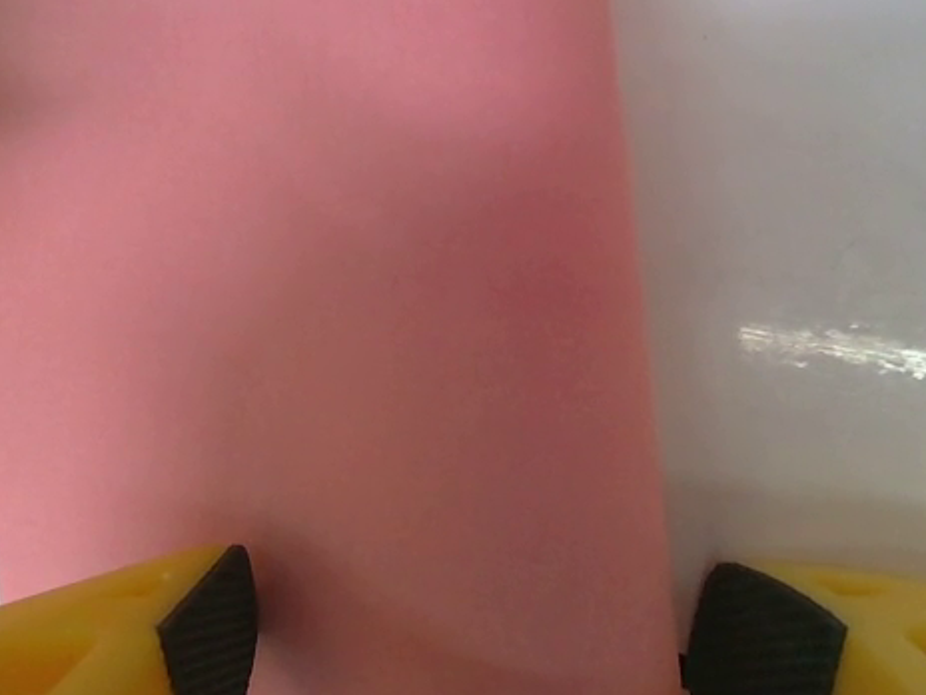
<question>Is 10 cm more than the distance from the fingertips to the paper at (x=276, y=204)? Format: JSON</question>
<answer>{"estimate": true}</answer>
